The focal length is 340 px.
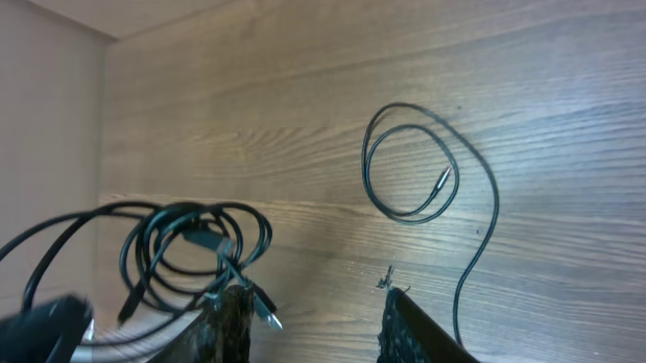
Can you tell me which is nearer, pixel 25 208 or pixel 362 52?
pixel 362 52

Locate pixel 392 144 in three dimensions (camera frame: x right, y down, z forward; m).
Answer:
(0.097, -0.051, 0.468)

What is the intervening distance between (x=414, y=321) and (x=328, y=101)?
476 mm

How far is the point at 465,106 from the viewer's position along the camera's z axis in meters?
0.422

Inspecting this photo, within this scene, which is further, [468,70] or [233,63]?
[233,63]

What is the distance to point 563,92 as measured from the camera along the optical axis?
37.2cm

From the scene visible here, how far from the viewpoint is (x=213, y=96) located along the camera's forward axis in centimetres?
65.1

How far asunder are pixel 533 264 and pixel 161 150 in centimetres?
69.8

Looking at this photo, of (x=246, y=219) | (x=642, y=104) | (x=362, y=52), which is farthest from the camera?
(x=246, y=219)

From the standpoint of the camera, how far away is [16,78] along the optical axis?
0.711m

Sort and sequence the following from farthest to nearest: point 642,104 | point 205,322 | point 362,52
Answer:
point 362,52
point 642,104
point 205,322

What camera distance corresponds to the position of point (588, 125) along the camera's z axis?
360 mm

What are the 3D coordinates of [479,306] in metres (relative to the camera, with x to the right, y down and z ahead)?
(0.188, 0.150, 0.406)

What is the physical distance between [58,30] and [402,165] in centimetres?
85.1

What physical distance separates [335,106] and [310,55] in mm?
101

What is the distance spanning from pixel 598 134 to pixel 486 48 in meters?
0.156

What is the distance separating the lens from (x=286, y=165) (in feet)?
1.825

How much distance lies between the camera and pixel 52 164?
2.535 feet

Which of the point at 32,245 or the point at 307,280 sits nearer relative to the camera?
the point at 307,280

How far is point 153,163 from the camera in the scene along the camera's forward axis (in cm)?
73.5

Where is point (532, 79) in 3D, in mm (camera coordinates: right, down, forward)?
(242, -117, 387)

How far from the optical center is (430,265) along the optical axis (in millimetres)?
437

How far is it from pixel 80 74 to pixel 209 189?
49.9cm
